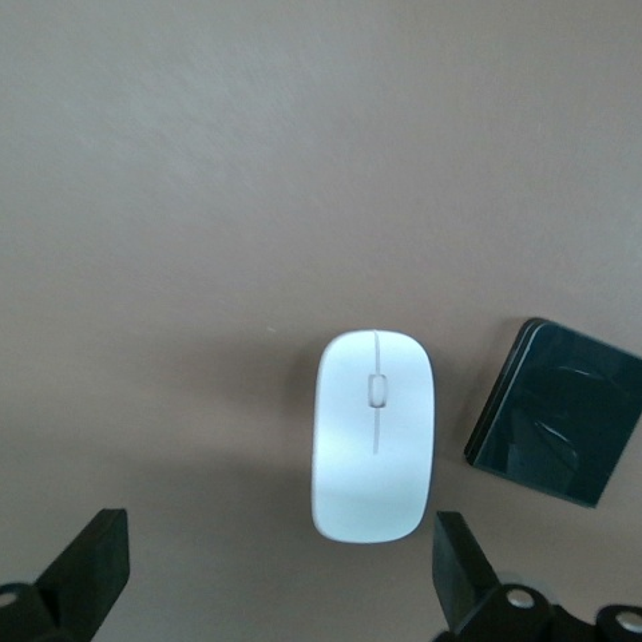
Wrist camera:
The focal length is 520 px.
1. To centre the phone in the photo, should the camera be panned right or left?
right
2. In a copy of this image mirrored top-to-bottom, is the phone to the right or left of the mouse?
right
